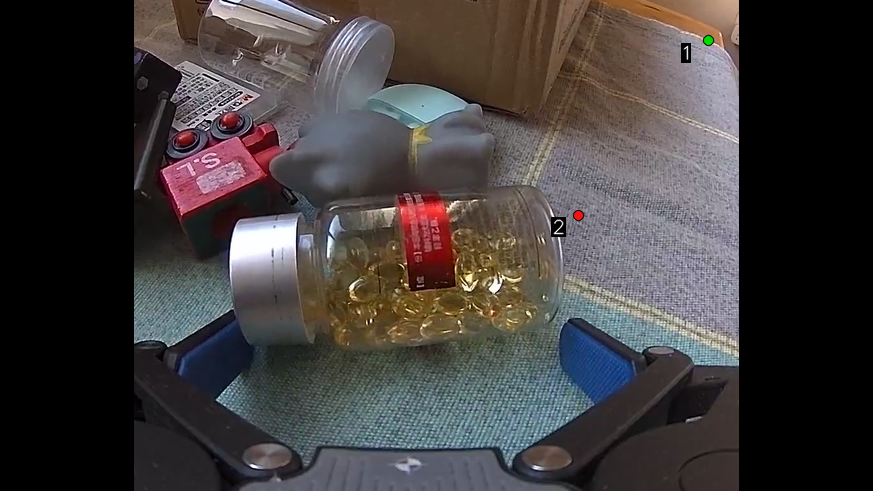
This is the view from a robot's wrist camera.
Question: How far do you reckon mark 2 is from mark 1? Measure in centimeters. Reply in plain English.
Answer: Mark 1 lies at a distance from mark 2 of about 29.7 centimetres.

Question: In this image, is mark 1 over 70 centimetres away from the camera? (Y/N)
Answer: N.

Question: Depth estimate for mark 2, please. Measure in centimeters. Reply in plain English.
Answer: The z-distance from the camera to mark 2 is 19.5 centimetres.

